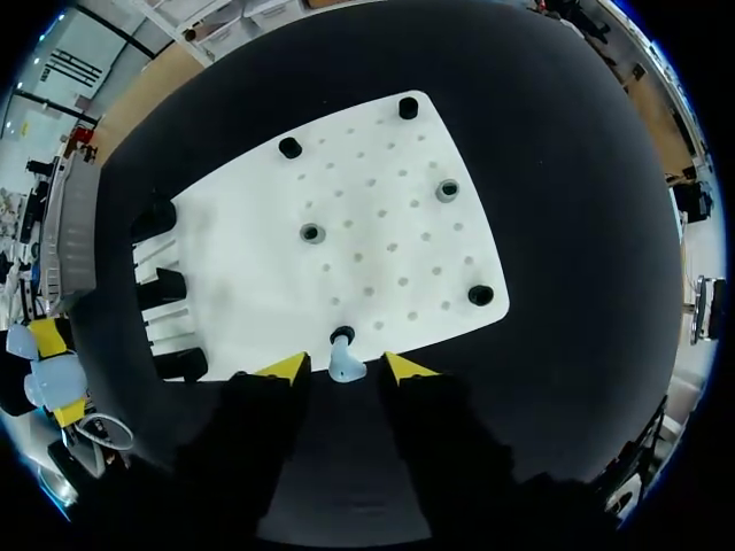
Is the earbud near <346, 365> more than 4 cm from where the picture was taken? Yep.
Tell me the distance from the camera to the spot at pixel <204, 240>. Roughly 15.5 cm.
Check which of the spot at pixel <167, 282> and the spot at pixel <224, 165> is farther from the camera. The spot at pixel <224, 165>.
